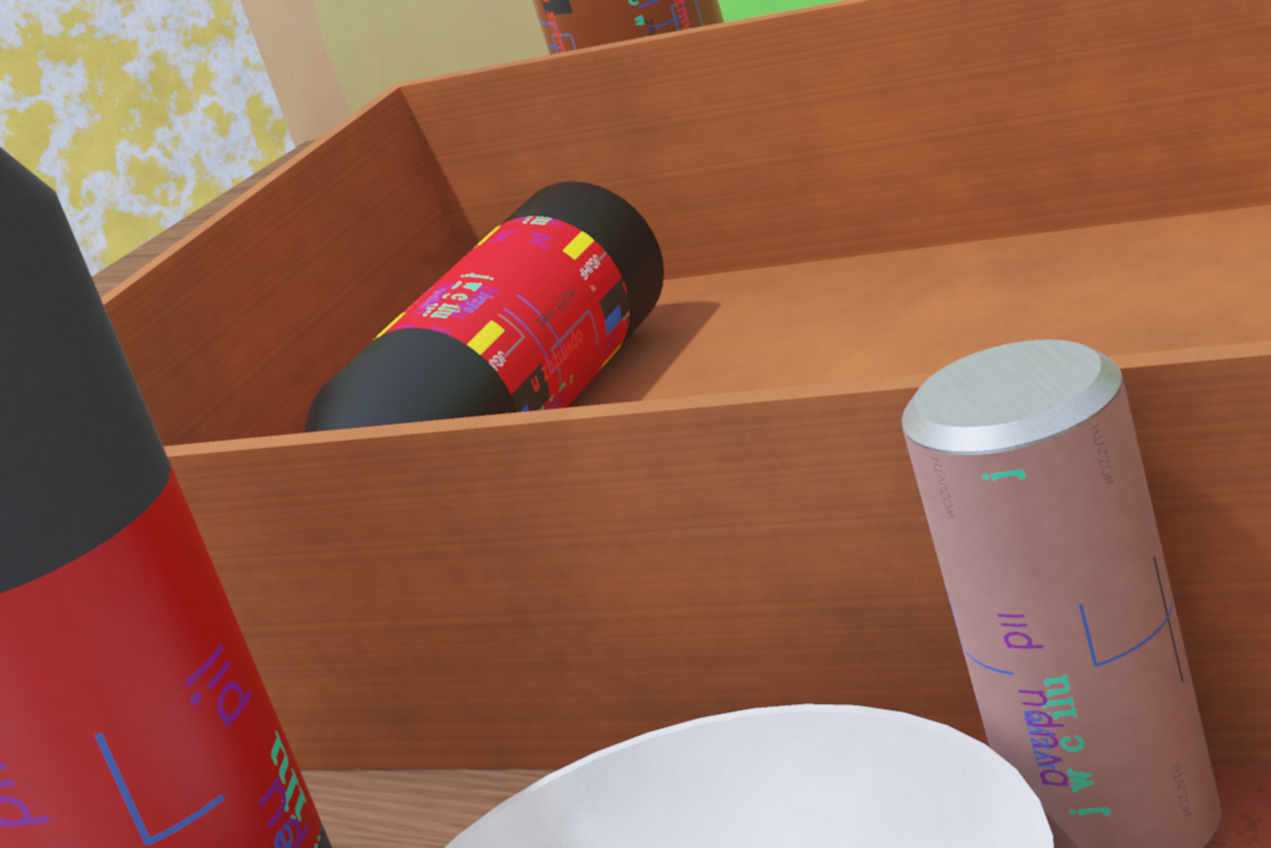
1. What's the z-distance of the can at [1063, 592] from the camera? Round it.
20 in
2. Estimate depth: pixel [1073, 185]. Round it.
37 in
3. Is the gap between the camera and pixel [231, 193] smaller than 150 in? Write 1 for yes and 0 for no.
1
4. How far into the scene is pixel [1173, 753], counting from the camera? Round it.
21 in
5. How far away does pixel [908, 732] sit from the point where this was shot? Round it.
22 in
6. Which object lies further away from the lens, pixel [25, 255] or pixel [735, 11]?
Pixel [735, 11]
